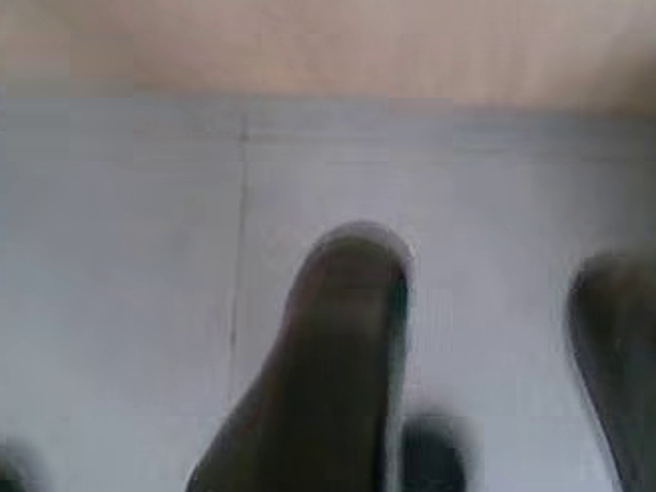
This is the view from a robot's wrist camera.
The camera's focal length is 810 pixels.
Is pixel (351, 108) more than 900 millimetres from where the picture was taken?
No.
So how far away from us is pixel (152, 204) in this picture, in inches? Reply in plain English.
The distance from the camera to pixel (152, 204) is 26.3 inches.
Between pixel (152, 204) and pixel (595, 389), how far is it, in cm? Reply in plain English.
From pixel (595, 389) to pixel (152, 204) it is 60.2 centimetres.
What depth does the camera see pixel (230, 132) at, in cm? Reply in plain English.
Pixel (230, 132) sits 65.6 centimetres from the camera.
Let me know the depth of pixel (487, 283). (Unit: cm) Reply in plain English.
Pixel (487, 283) has a depth from the camera of 61.1 centimetres.
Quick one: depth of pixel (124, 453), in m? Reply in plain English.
In this image, the depth of pixel (124, 453) is roughly 0.634 metres.
